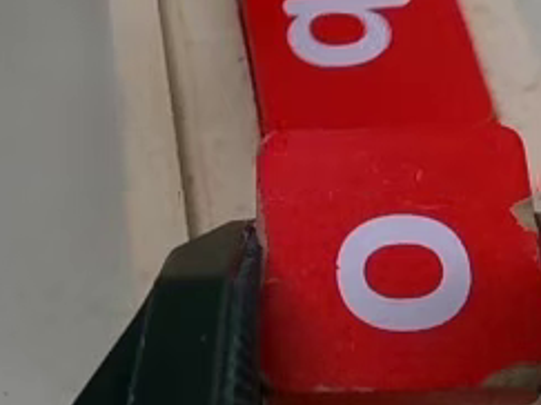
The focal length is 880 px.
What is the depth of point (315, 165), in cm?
9.7
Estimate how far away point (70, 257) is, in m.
0.112
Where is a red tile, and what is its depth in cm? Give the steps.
Position in the image: (404, 288)
Edges: (265, 273), (538, 264)
Size in the image = √((538 - 265)² + (273 - 264)²) = 273 px
True size ≈ 2.8 cm
Depth = focal length · true size / size in the image = 880 · 2.8 / 273 = 9.0 cm
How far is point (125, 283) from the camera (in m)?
0.110
